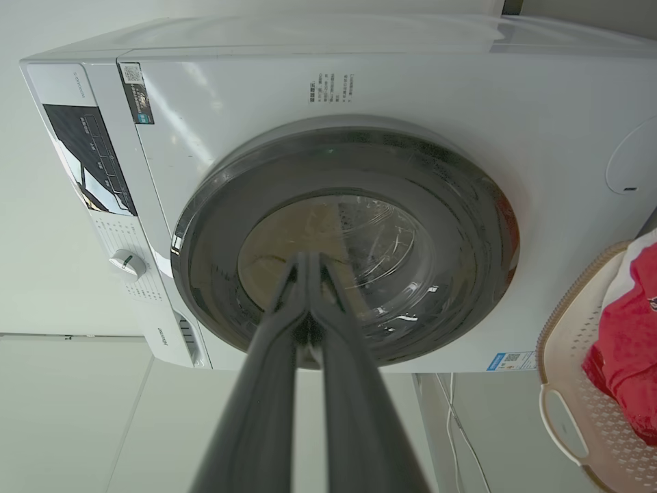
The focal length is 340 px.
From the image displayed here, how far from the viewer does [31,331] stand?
151.5 cm

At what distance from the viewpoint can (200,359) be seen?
0.690 metres

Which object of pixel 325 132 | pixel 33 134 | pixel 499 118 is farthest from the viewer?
pixel 33 134

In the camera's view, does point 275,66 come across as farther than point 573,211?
No

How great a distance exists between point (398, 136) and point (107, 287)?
1.427 metres

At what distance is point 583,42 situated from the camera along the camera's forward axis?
39.9 cm

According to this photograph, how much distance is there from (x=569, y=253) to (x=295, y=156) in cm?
45.1

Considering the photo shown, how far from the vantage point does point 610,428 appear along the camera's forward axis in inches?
19.56

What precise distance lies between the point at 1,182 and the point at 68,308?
2.125 ft

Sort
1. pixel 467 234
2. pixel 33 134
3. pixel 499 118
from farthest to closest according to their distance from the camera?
1. pixel 33 134
2. pixel 467 234
3. pixel 499 118

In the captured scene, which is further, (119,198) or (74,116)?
(119,198)

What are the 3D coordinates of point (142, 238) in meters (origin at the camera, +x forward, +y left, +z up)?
(0.479, 0.276, 0.012)

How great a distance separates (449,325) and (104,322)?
1.537m

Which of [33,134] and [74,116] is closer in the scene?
[74,116]

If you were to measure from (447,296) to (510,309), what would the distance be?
6.26 inches

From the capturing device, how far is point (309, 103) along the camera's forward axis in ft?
1.203

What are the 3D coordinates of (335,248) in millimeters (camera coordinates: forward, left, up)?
(534, -8, -2)

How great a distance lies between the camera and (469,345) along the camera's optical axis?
0.673 meters

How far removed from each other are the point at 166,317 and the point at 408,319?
1.428 feet

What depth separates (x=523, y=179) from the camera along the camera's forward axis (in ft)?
1.457

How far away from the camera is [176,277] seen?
464 millimetres

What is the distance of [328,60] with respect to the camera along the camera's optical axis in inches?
13.43

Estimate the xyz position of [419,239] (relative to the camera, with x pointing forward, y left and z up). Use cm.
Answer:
(51.3, -13.2, 1.1)
